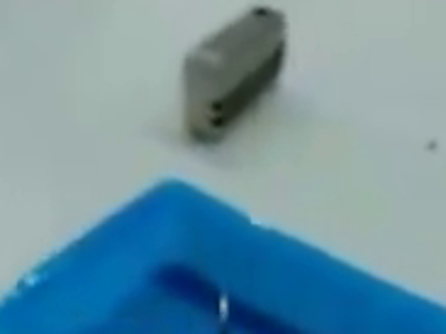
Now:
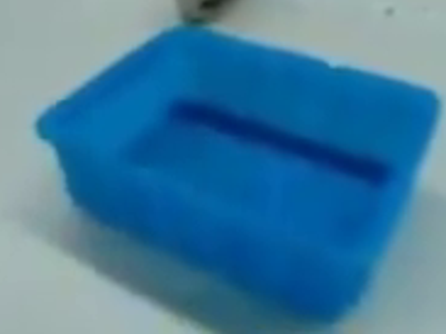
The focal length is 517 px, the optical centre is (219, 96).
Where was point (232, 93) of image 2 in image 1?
[231, 272]
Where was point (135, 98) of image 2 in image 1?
[112, 268]
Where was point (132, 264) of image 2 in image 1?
out of view
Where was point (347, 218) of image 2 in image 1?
out of view
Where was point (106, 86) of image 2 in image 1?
[74, 261]
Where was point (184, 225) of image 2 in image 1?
out of view
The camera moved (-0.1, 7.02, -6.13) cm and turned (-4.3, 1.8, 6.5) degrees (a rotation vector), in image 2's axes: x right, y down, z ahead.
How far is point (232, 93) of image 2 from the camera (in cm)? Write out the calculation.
Match in image 1: (231, 272)
Lens distortion: too large to triangulate
Depth by eye ≈ 31.6 cm
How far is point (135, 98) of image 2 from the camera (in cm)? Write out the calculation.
Match in image 1: (112, 268)
Lens distortion: too large to triangulate
Depth by eye ≈ 30.3 cm
